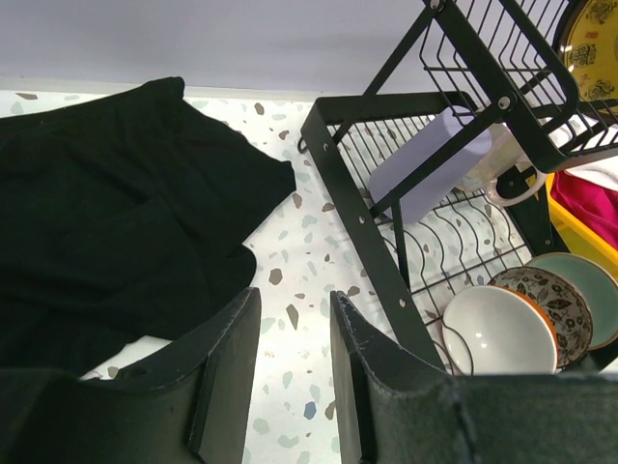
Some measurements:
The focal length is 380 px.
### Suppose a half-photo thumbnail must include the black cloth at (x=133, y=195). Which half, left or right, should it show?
left

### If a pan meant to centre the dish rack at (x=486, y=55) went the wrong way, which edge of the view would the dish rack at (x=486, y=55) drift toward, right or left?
right

